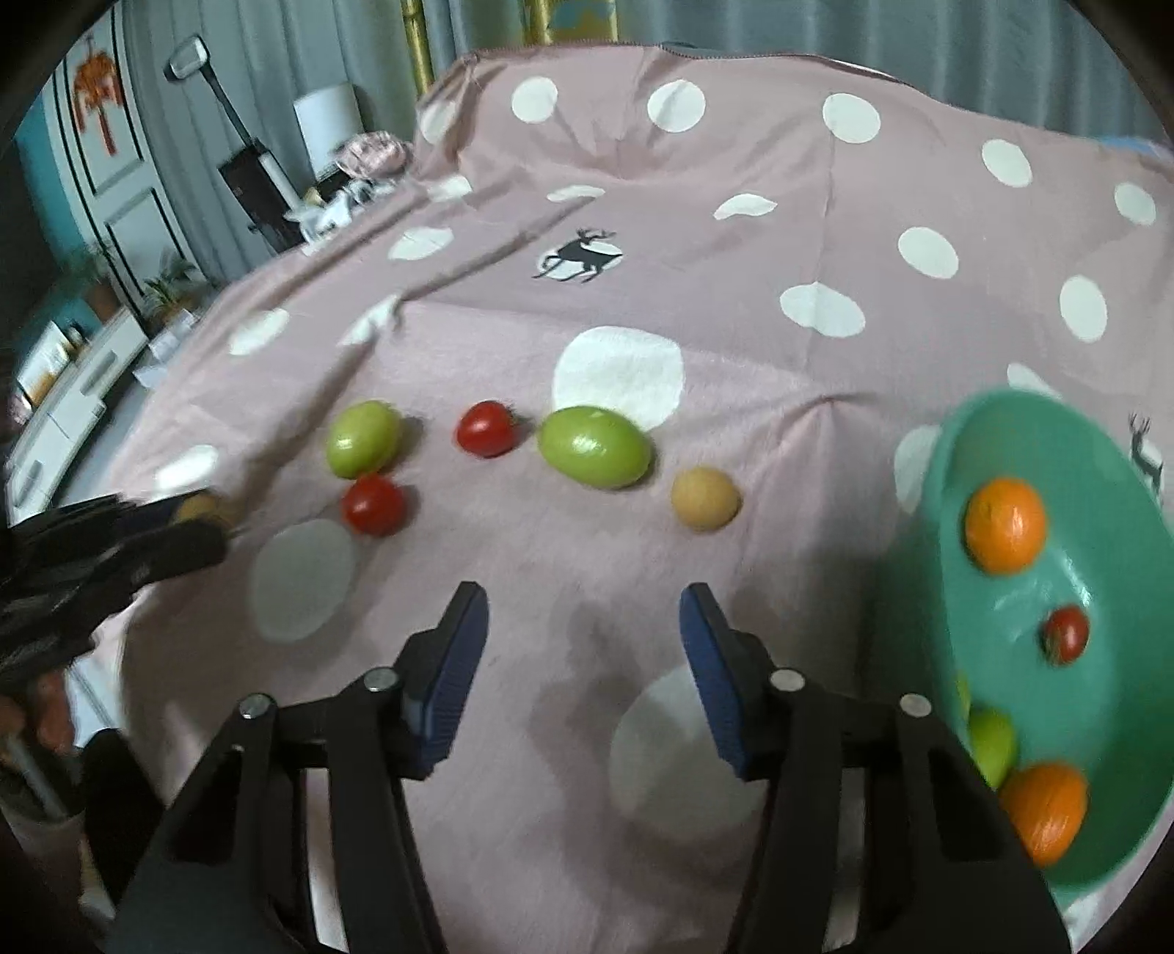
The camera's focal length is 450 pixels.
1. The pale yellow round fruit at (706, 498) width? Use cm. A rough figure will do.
3 centimetres
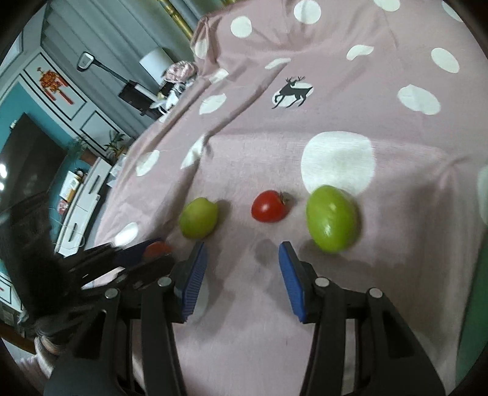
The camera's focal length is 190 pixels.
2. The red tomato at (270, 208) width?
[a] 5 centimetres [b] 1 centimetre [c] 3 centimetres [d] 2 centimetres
c
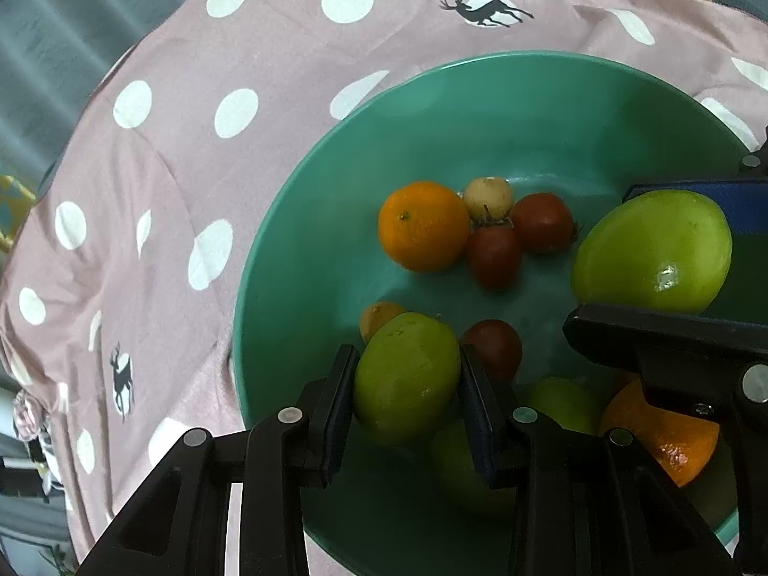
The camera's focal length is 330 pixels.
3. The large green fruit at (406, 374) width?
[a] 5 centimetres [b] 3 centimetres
b
